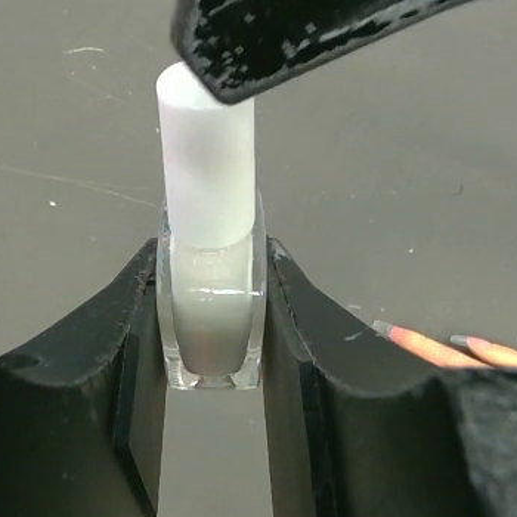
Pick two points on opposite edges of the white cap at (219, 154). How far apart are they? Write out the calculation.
Actual span ≈ 1.5 cm
Edge pixels: (163, 156), (253, 154)
Apparent span = √((253 − 163)² + (156 − 154)²) = 90 px
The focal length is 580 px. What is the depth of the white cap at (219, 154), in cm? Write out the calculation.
Distance = focal length × actual span ÷ apparent span = 580 × 1.5 ÷ 90 = 9.7 cm
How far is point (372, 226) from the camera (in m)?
0.460
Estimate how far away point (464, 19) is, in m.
0.579
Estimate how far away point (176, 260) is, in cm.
10.7
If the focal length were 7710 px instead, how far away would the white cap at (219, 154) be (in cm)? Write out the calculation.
Distance = focal length × actual span ÷ apparent span = 7710 × 1.5 ÷ 90 = 128.5 cm
